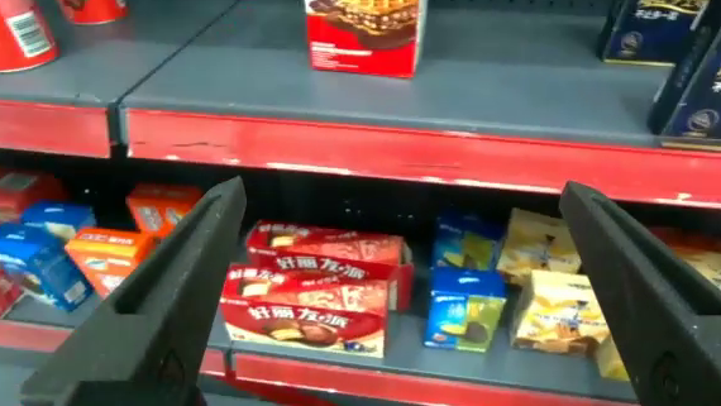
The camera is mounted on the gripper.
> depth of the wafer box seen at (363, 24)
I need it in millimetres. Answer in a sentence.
It's roughly 361 millimeters from the lens.
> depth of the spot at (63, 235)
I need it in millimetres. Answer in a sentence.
It's roughly 660 millimeters from the lens.
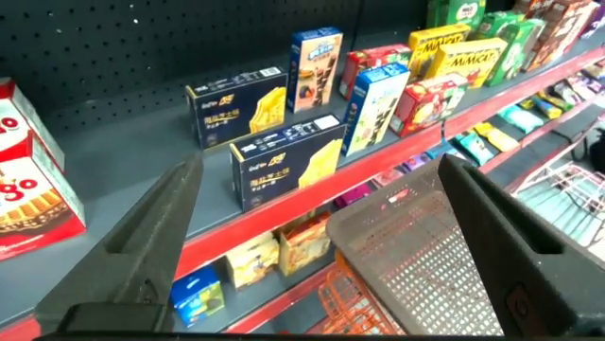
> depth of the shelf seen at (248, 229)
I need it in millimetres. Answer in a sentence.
It's roughly 463 millimeters from the lens.
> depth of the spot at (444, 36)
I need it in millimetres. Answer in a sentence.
It's roughly 730 millimeters from the lens.
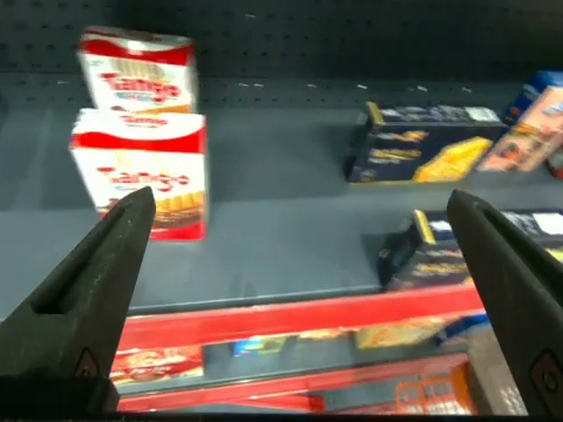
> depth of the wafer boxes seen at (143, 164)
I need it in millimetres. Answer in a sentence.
It's roughly 321 millimeters from the lens.
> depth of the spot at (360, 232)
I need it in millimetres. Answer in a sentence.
It's roughly 478 millimeters from the lens.
